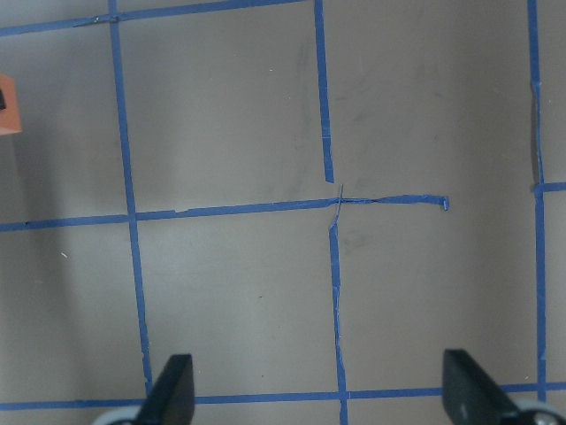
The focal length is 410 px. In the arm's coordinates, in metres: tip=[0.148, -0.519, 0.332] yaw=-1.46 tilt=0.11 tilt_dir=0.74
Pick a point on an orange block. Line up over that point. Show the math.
Orange block: pixel (11, 124)
Going straight down, the gripper lands at: (315, 256)
Offset right in the picture ≈ -0.278 m
Offset up in the picture ≈ 0.143 m
Picture right, in the arm's axes = (cos(yaw), sin(yaw)) = (cos(-1.46), sin(-1.46)) = (0.111, -0.994)
Picture up, in the arm's axes = (-sin(yaw), cos(yaw)) = (0.994, 0.111)
Move = offset right × picture right + offset up × picture up = -0.278 × (0.111, -0.994) + 0.143 × (0.994, 0.111) = (0.111, 0.292) m
Target = tip + move = (0.148, -0.519) + (0.111, 0.292) = (0.259, -0.227) m
Length of the move = √(0.111² + 0.292²) = 0.312 m
Lined up before the move (within 0.02 m)? 0.312 ≥ 0.02, so no
